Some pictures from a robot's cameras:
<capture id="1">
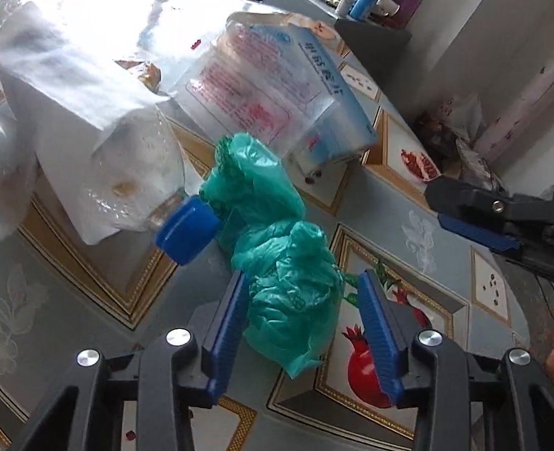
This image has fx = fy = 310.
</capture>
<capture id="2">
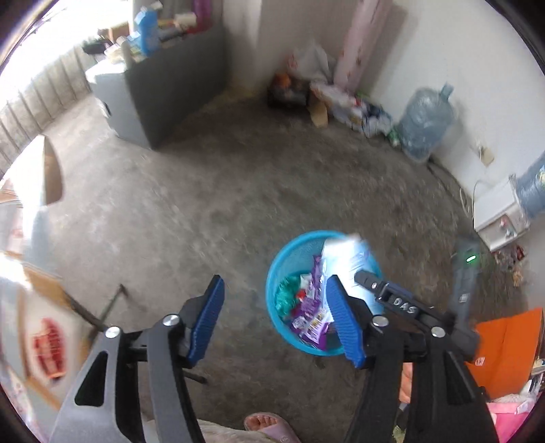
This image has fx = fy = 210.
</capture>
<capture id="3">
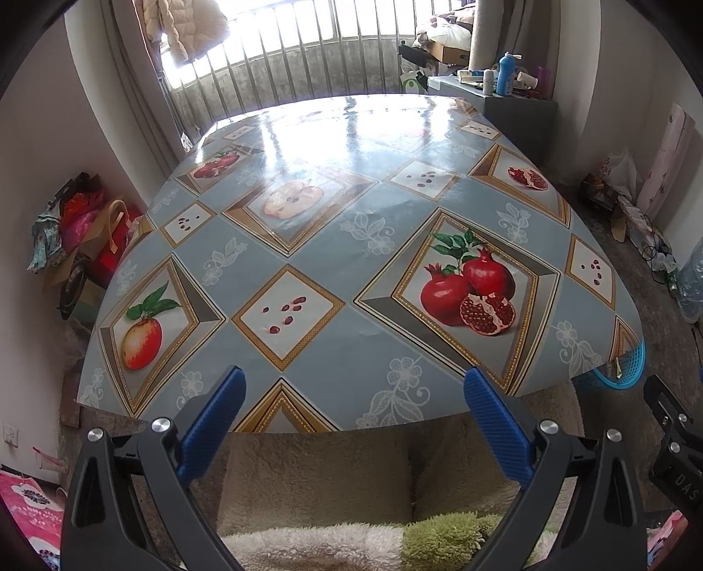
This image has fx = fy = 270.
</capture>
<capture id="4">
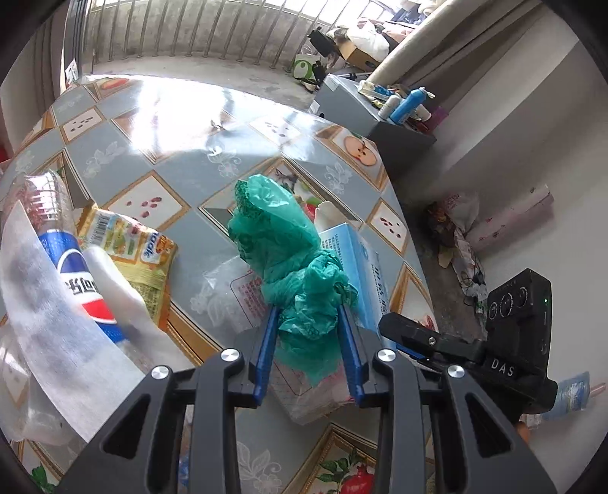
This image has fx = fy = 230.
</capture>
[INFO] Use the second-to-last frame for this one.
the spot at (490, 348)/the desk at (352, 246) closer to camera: the spot at (490, 348)
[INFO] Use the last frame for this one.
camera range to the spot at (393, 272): 271 mm
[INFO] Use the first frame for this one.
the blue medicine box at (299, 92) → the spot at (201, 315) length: 175 mm
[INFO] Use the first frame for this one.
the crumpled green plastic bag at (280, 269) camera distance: 116 mm
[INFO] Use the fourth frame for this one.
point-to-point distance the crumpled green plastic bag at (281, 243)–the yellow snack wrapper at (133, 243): 122 mm
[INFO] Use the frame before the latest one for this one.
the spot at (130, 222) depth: 861 mm
